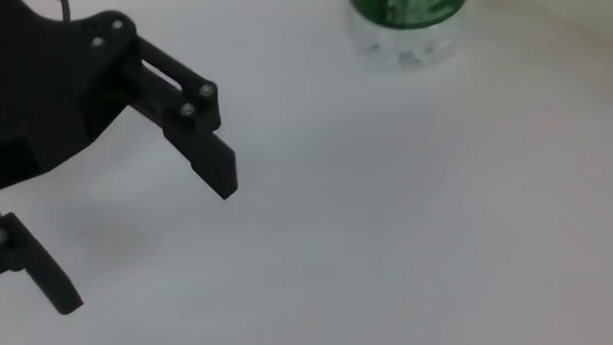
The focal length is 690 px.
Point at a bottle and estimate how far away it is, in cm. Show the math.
Position in the image: (405, 21)
Endpoints: (349, 23), (461, 23)
Span in the image = 461 - 349 = 112 px
Physical span ≈ 5.5 cm
Depth = focal length · physical span / span in the image = 690 · 5.5 / 112 = 33.9 cm
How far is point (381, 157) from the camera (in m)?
0.333
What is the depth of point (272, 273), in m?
0.306
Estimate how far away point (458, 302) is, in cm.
29.0
